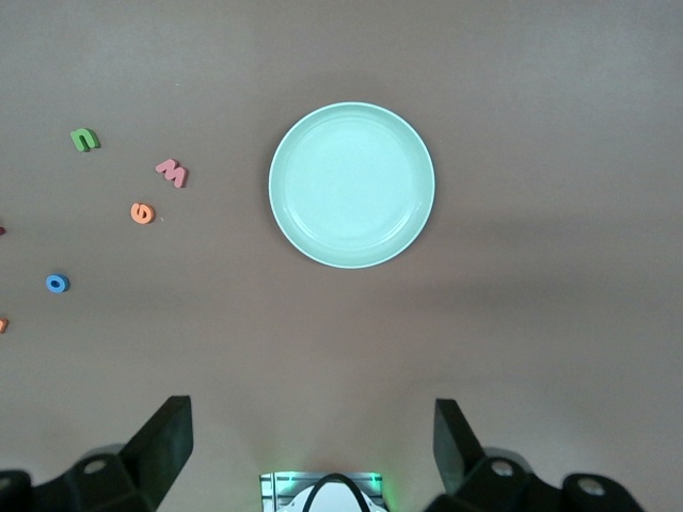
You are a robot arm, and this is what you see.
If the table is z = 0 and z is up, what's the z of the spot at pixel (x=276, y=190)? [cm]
2.0
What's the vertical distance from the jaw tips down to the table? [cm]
38.2
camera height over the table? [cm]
51.9
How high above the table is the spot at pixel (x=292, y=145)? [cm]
1.5
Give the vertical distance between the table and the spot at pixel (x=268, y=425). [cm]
0.0
